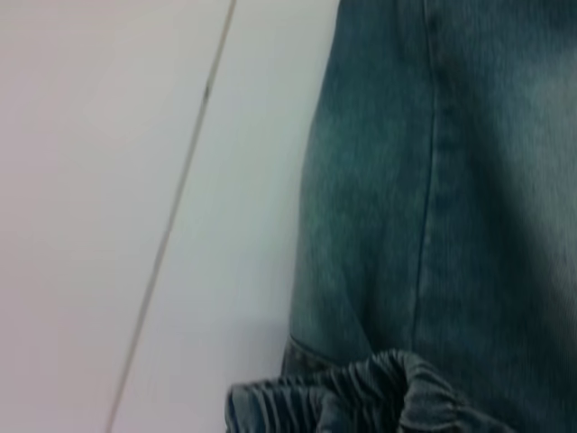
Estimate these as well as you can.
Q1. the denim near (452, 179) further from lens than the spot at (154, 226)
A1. No

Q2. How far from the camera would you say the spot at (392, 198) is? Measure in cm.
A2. 26.9

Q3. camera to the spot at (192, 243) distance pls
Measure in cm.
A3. 33.7

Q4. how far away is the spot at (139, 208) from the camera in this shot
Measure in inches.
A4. 14.4

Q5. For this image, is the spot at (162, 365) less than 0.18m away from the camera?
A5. No

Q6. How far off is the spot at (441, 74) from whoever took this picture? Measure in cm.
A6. 28.0

